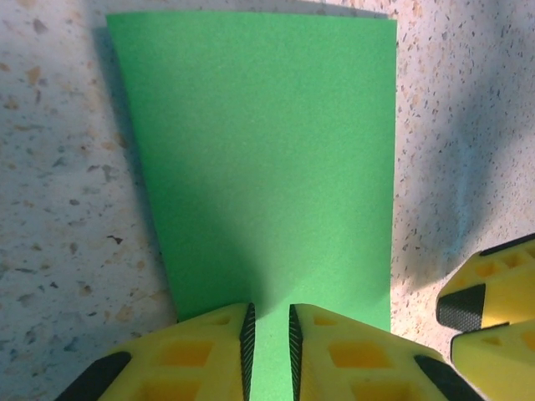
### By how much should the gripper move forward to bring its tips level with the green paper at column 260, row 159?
2.1 cm.

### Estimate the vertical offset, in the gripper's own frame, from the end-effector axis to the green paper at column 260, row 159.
4.1 cm up.

